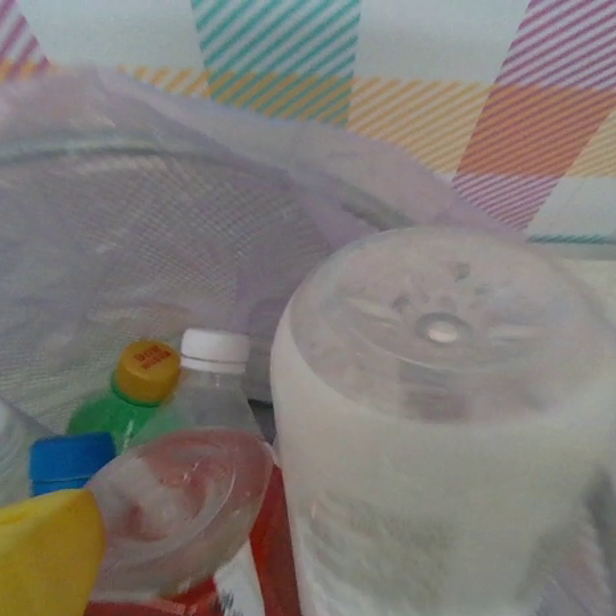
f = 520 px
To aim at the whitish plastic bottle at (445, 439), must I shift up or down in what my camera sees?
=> up
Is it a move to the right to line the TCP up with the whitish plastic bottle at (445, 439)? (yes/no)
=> yes
